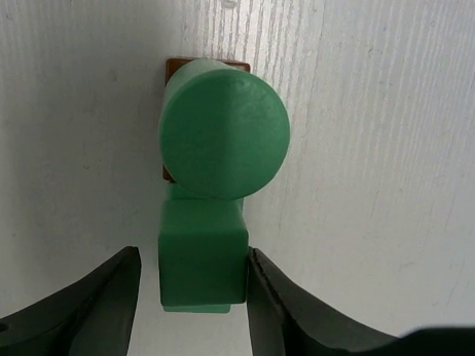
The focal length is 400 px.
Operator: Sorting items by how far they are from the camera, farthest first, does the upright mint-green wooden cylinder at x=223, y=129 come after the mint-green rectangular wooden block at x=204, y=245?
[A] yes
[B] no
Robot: [A]
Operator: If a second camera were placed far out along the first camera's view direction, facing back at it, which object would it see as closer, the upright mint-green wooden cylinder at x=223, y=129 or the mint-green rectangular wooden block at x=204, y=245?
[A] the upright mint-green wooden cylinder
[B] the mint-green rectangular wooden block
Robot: [B]
